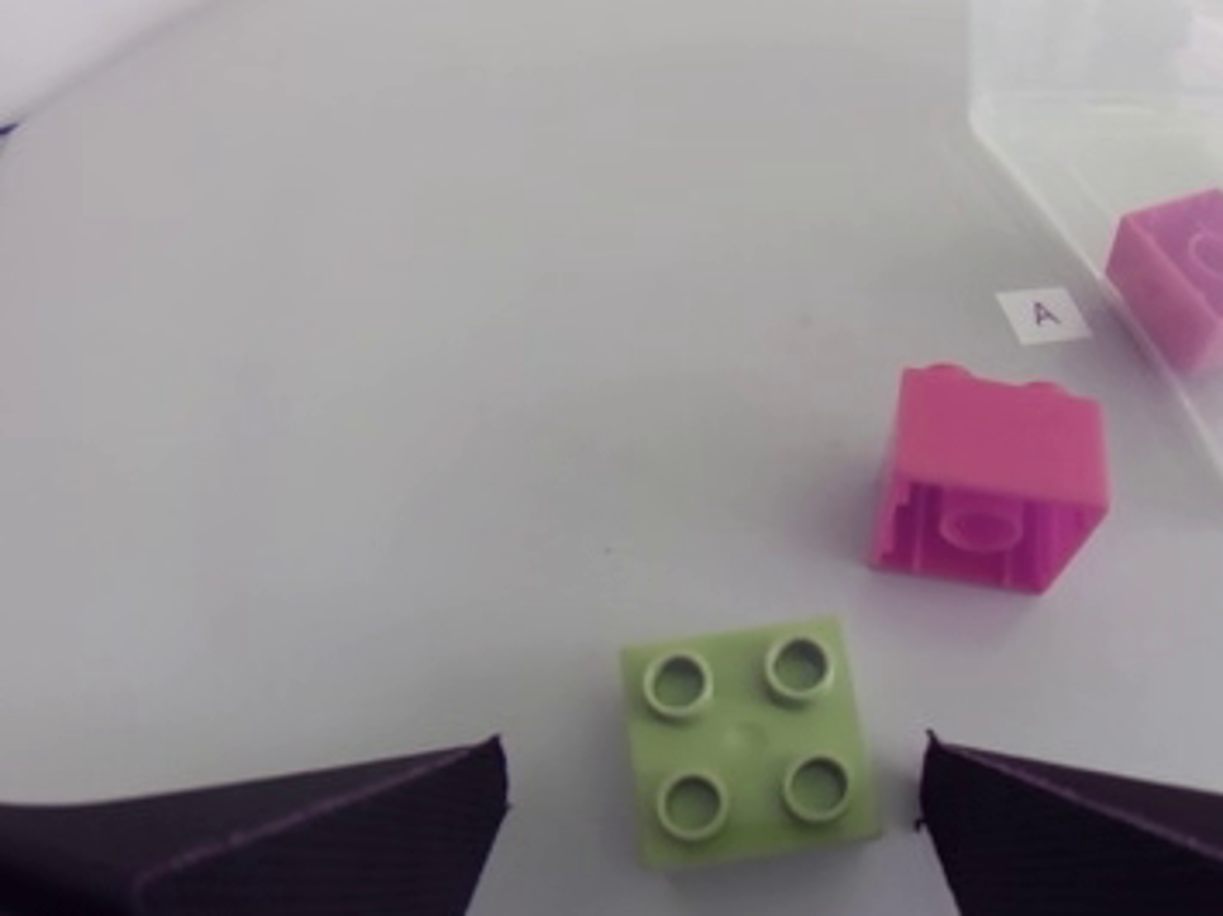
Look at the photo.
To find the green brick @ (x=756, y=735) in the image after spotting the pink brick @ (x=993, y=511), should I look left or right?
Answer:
left
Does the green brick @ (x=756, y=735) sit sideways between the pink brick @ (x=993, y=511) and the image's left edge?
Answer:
yes
